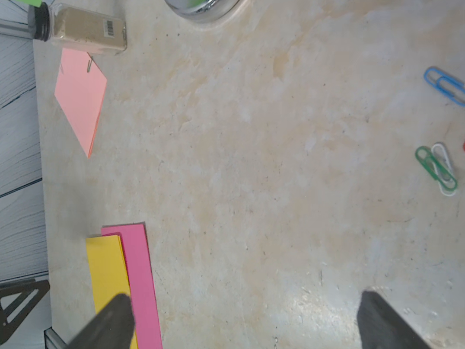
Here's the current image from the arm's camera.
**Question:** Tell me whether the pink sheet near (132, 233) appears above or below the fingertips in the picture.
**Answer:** above

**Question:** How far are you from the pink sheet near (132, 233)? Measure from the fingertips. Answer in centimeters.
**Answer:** 36.5 cm

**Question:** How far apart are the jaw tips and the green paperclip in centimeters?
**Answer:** 13.2 cm

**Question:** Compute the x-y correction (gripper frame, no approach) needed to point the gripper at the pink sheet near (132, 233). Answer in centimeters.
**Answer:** 16.5 cm left; 21.4 cm down

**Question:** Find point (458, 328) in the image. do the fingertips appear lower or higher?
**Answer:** higher

